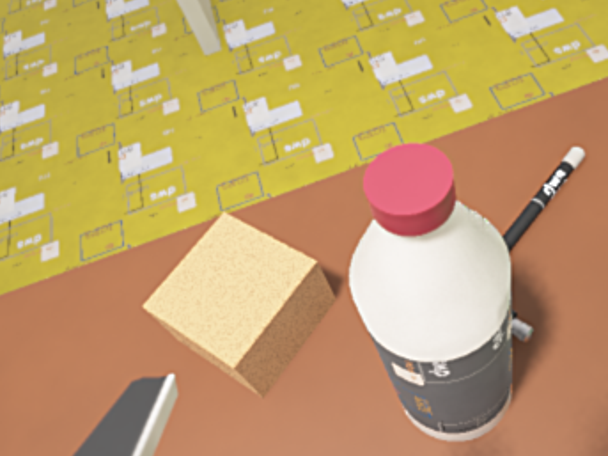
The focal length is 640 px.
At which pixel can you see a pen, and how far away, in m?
(543, 197), 0.406 m

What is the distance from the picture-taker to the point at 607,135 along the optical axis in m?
0.43

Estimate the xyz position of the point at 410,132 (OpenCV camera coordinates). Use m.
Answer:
(0.273, -0.243, 1.621)

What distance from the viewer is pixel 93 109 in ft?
6.61

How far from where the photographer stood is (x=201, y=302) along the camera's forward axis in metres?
0.38

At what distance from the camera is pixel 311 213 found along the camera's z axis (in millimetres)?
464

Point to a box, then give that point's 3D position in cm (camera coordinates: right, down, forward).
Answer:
[243, 302], at (-3.4, 4.3, 37.6)

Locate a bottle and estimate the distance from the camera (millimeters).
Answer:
(435,295), 228 millimeters

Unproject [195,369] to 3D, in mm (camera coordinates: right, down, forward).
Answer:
(-69, 92, 419)

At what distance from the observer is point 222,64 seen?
1971 mm

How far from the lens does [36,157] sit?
1958 millimetres

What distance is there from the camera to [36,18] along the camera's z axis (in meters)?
2.39

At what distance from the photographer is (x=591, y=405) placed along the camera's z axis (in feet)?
1.10
